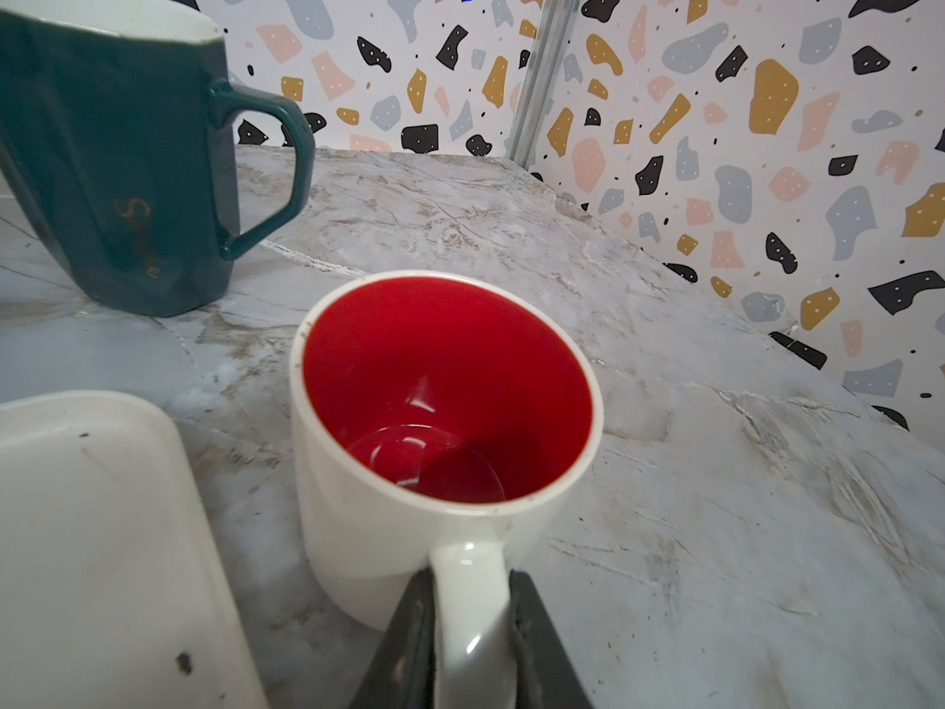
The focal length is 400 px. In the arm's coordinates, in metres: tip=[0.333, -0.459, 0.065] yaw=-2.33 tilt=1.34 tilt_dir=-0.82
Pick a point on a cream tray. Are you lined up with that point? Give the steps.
Cream tray: at (55, 521)
Spot straight below the gripper: (471, 603)
Gap right in the image: about -0.123 m
Gap up in the image: about 0.031 m
Image right, in the arm's axes = (cos(yaw), sin(yaw)) = (cos(-2.33), sin(-2.33)) = (-0.688, -0.725)
Image up, in the arm's axes = (-sin(yaw), cos(yaw)) = (0.725, -0.688)
Move = gap right * image right + gap up * image up = -0.123 * (-0.688, -0.725) + 0.031 * (0.725, -0.688) = (0.107, 0.068) m
Target = tip + move = (0.333, -0.459) + (0.107, 0.068) = (0.440, -0.391) m
Length of the move = sqrt(0.107^2 + 0.068^2) = 0.127 m
Lined up (within 0.02 m)? 0.127 >= 0.02, so no
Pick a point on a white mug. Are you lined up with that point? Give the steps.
White mug: at (442, 394)
Spot straight below the gripper: (471, 603)
Gap right in the image: about -0.009 m
Gap up in the image: about 0.077 m
Image right, in the arm's axes = (cos(yaw), sin(yaw)) = (cos(-2.33), sin(-2.33)) = (-0.688, -0.725)
Image up, in the arm's axes = (-sin(yaw), cos(yaw)) = (0.725, -0.688)
Move = gap right * image right + gap up * image up = -0.009 * (-0.688, -0.725) + 0.077 * (0.725, -0.688) = (0.062, -0.046) m
Target = tip + move = (0.333, -0.459) + (0.062, -0.046) = (0.395, -0.505) m
Length of the move = sqrt(0.062^2 + (-0.046)^2) = 0.077 m
Lined up (within 0.02 m)? 0.077 >= 0.02, so no
